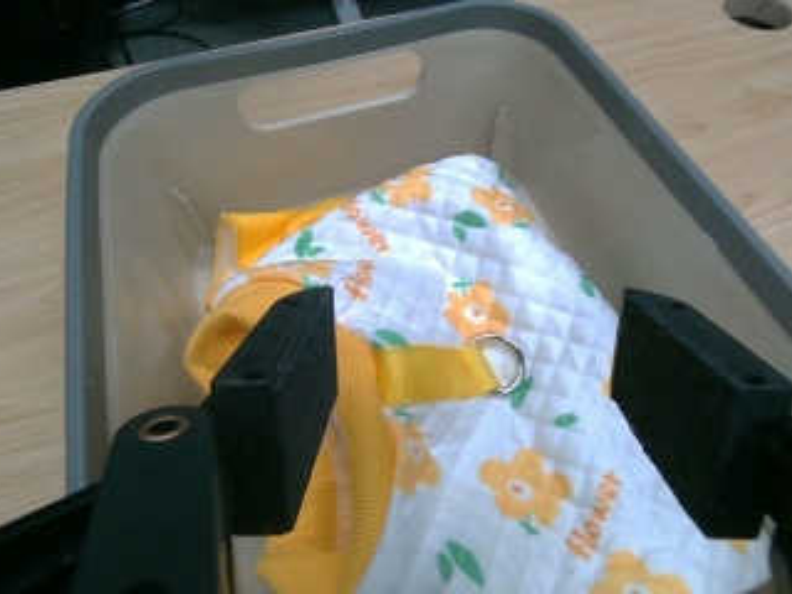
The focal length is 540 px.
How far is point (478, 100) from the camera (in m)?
0.258
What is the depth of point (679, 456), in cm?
8.3
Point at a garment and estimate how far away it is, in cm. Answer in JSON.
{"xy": [525, 503], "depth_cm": 17.4}
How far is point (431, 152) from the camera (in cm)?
27.2
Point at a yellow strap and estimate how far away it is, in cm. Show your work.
Location: (426, 374)
Edge pixels: (437, 348), (438, 400)
Size in pixels = sqrt((438 - 437)^2 + (400 - 348)^2) = 52 px
Physical size ≈ 1.8 cm
Depth = focal length * physical size / size in pixels = 540 * 1.8 / 52 = 18.7 cm
